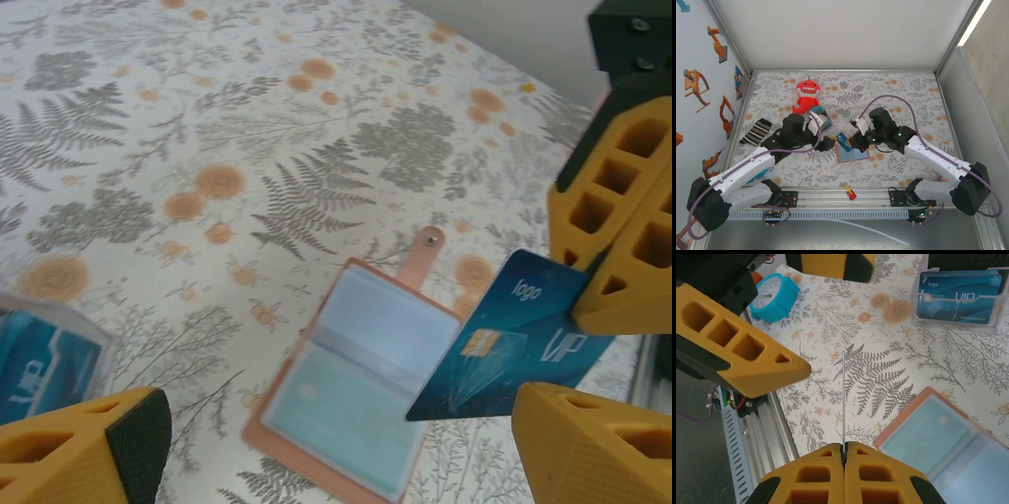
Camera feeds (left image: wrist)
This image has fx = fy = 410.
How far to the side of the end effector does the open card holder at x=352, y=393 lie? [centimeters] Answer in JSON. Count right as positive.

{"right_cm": 1.0}

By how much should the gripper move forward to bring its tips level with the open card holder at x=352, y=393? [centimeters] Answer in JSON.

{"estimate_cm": 13.5}

